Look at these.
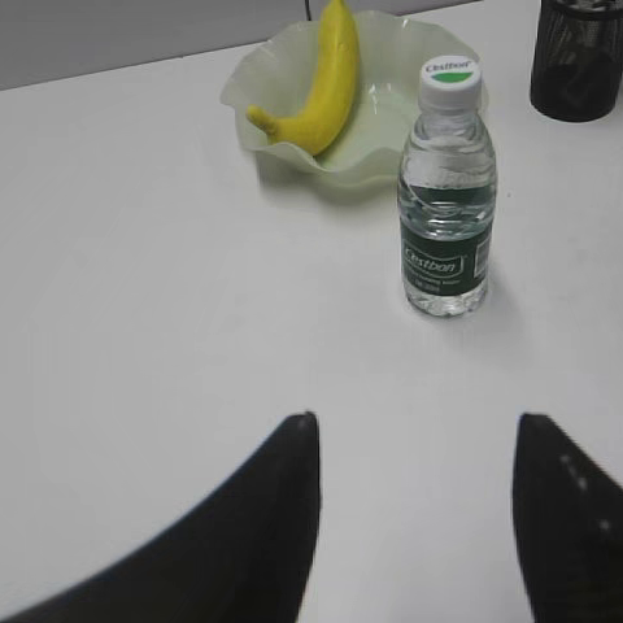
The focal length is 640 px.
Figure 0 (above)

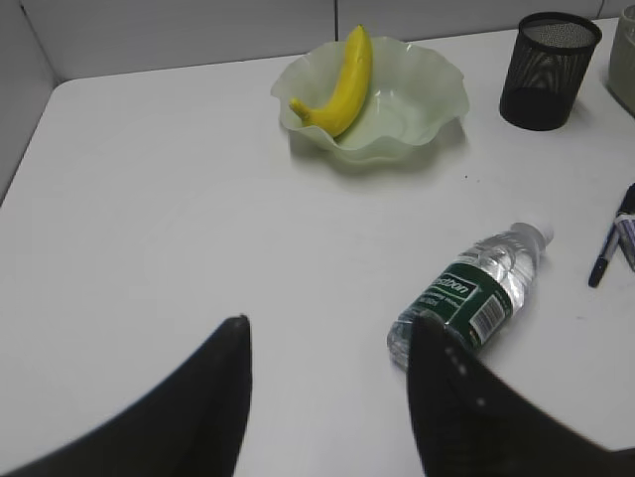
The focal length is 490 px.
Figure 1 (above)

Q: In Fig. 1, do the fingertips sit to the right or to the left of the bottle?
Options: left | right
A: left
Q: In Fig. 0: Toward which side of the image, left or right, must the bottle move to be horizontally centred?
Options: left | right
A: left
